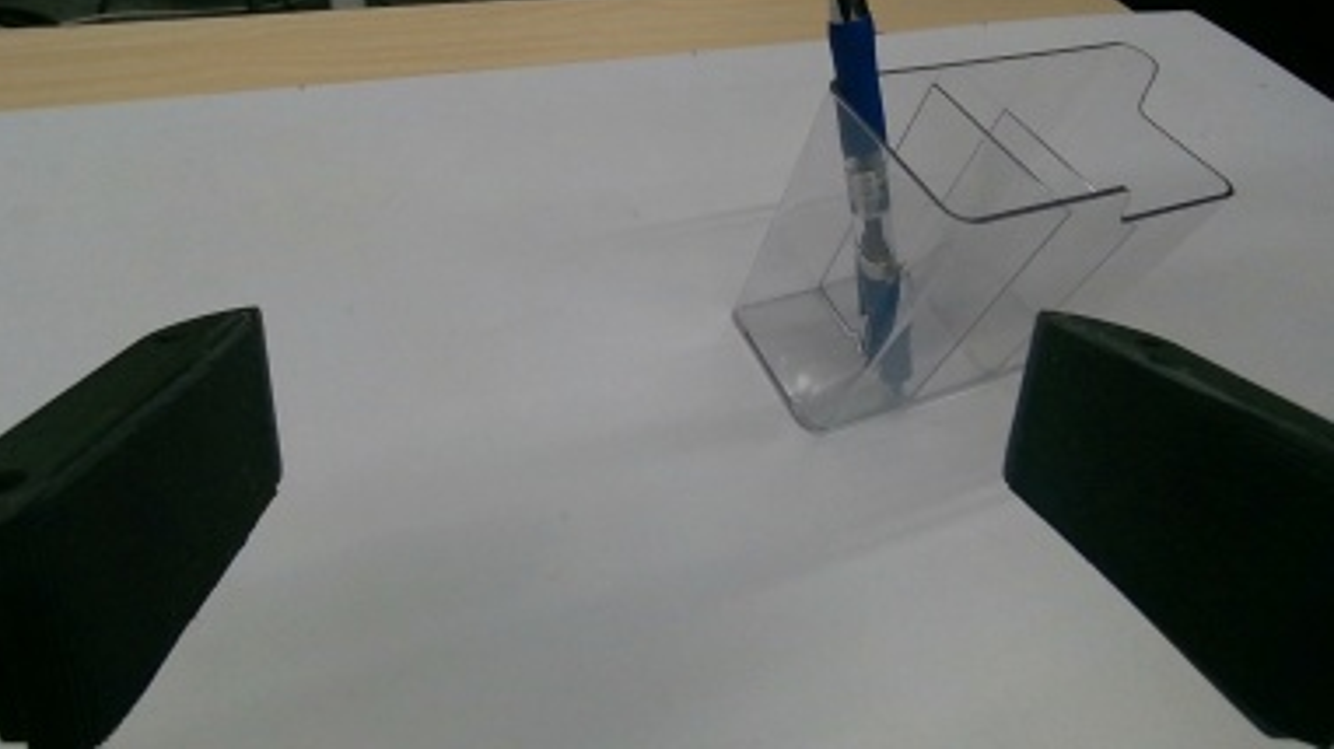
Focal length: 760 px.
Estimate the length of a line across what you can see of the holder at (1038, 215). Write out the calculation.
True size ≈ 15.7 cm
Edges: (750, 339), (1146, 94)
Size in the image = sqrt((1146 - 750)^2 + (339 - 94)^2) = 466 px
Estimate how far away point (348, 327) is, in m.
0.262
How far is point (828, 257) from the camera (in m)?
0.235
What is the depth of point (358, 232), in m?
0.290
